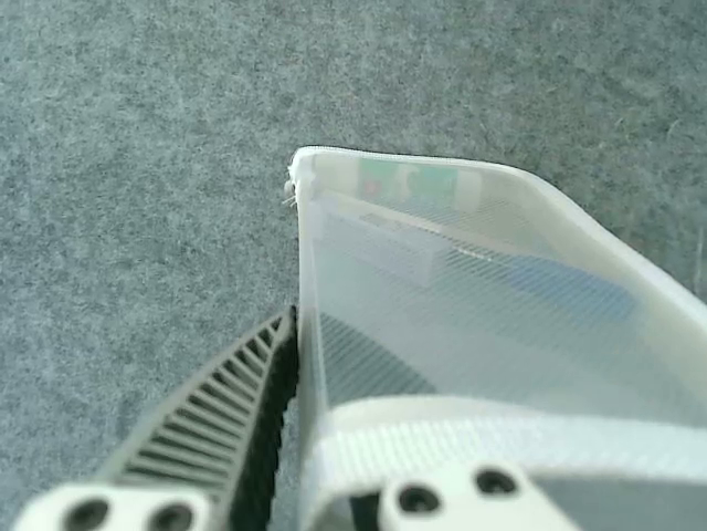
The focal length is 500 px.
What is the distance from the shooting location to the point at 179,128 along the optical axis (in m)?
0.28

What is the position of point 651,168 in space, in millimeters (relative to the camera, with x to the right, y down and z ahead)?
(162, -54, 273)

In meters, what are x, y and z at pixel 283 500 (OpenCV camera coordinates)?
(-0.035, 0.114, 0.245)

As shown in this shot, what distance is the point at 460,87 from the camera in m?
0.28

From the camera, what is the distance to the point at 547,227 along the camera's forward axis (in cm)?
25.2

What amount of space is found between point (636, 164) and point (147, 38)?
11.12 inches

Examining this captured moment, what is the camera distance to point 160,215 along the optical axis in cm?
26.7

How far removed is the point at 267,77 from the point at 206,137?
4.9cm

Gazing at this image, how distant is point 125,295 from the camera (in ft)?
0.85

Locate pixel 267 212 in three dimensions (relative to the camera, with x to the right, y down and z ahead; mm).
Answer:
(-47, -30, 268)

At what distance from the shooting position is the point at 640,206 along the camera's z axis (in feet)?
0.88

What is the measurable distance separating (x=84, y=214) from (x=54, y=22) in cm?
11.6

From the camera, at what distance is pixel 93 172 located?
0.27 metres

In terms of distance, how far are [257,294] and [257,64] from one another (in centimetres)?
13.1

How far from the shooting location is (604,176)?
27.4cm

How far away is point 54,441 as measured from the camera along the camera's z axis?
25.0cm

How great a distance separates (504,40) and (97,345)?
0.28m

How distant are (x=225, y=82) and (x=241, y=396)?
9.06 inches
